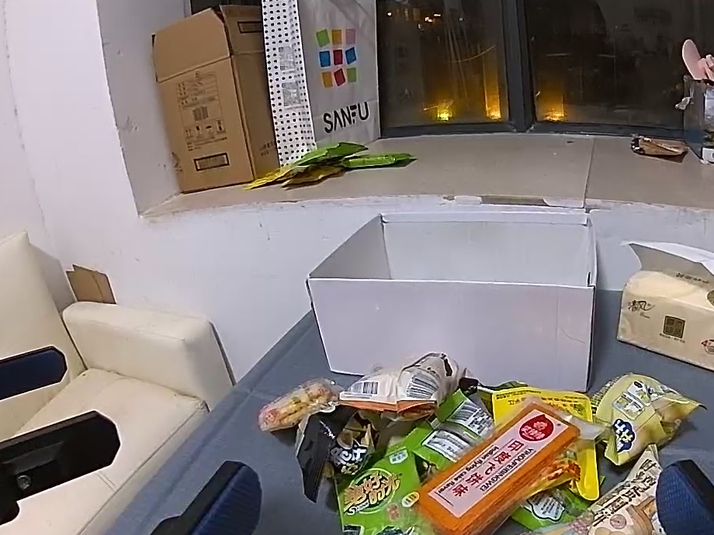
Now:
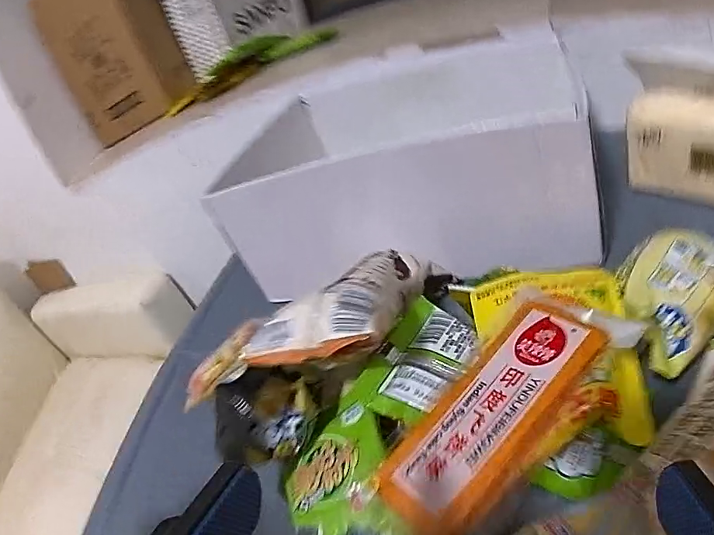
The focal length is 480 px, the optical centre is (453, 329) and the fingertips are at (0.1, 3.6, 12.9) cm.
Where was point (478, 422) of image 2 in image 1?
[490, 468]
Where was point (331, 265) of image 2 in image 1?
[389, 357]
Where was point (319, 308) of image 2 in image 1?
[399, 379]
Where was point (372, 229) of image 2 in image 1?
[424, 335]
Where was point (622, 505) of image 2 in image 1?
[574, 531]
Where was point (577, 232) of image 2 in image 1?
[571, 366]
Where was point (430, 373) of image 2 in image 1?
[459, 438]
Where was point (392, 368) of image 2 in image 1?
[433, 431]
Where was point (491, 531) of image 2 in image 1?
out of view
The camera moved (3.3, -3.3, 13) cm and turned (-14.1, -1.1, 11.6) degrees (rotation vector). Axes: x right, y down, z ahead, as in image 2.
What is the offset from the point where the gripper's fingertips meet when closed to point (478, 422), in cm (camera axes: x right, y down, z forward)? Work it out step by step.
Same point in image 1: (490, 468)
Lens distortion: too large to triangulate
Depth by eye ≈ 21.3 cm
Right of the camera = (x - centre x) × depth / focal length = (478 - 453) × 21.3 / 480 = 1.1 cm
Down from the camera = (y - centre y) × depth / focal length = (422 - 329) × 21.3 / 480 = 4.1 cm
From the fingertips = (right, down, depth) - fingertips = (1.1, 4.1, 21.3) - (0.1, 3.6, 12.9) = (1.0, 0.5, 8.4) cm
Is that point where the fingertips would close? no
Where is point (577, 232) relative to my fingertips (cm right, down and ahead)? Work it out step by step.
Same point in image 1: (571, 366)
Lens distortion: too large to triangulate
Depth by eye ≈ 31.3 cm
Right of the camera ≈ 8.4 cm
Down from the camera ≈ -6.6 cm
From the fingertips = (right, down, depth) - fingertips = (8.4, -6.6, 31.3) - (0.1, 3.6, 12.9) = (8.3, -10.2, 18.4) cm
Is that point where the fingertips would close? no
